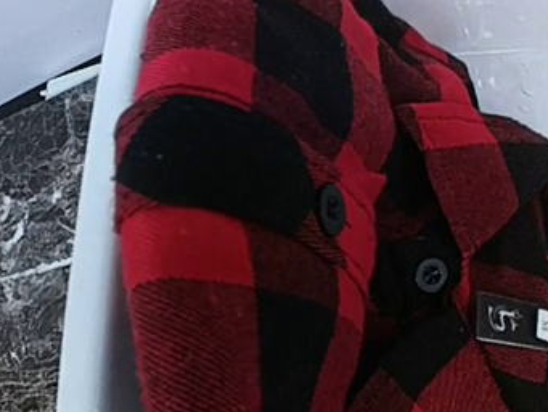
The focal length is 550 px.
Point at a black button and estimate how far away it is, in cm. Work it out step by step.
Pixel: (330, 200)
Edge pixels: (332, 184), (332, 235)
Size in the image = 235 - 184 = 51 px
True size: about 1.3 cm
Depth = focal length * true size / size in the image = 550 * 1.3 / 51 = 14.0 cm
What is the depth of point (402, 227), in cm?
18.3
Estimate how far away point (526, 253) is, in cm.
18.2
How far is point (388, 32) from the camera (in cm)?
21.5
